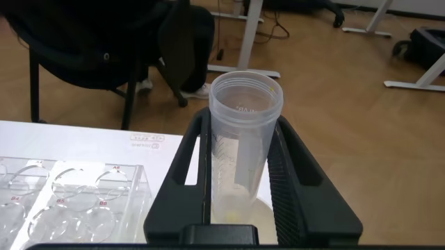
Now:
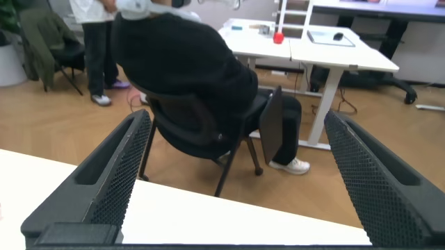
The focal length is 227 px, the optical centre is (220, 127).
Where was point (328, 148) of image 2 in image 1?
[257, 73]
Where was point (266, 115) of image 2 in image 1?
[167, 28]
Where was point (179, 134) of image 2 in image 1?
[57, 59]
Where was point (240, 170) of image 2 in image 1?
[163, 103]
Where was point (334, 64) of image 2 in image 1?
out of view
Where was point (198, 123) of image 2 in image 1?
[72, 40]
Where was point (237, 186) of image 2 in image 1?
[159, 121]
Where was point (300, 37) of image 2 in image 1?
out of view
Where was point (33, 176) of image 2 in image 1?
out of view
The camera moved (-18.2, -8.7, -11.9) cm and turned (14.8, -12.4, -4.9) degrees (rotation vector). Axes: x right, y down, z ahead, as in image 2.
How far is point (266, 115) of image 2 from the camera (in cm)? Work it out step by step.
Same point in image 1: (167, 28)
Lens distortion: small
With the camera's turn undone = (167, 28) rotated by (-14.8, 12.4, 4.9) degrees = (225, 92)
Parallax in x = 225 - 266 = -41 px
Pixels from centre = 225 - 220 = 5 px
Depth = (focal length * move right - pixels from centre * move ahead) / parallax = (227 * (-18.2) - 5 * (-11.9)) / (-41) = (-4131.4 - (-59.5)) / (-41) = -4071.9 / (-41) = 99.3 cm
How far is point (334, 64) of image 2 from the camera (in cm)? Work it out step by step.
Same point in image 1: out of view, so can't triangulate
Depth by eye ~ 126.4 cm
